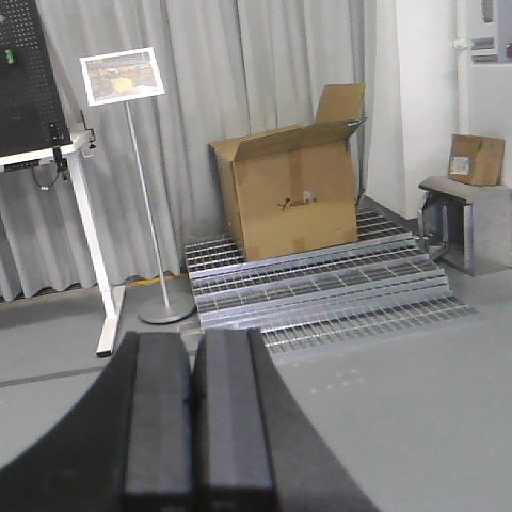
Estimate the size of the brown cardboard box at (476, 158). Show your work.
Physical span ≈ 18.9 cm
Opposite edges: (473, 183), (479, 137)
Span in pixels = √((479 − 473)² + (183 − 137)²) = 46 px
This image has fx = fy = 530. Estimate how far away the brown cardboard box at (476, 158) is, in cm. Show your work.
Depth = focal length × physical span ÷ span in pixels = 530 × 18.9 ÷ 46 = 217.8 cm
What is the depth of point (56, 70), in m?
2.193
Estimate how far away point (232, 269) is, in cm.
220.6
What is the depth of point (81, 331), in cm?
233.5
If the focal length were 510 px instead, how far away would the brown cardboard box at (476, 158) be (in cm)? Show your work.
Depth = focal length × physical span ÷ span in pixels = 510 × 18.9 ÷ 46 = 209.5 cm
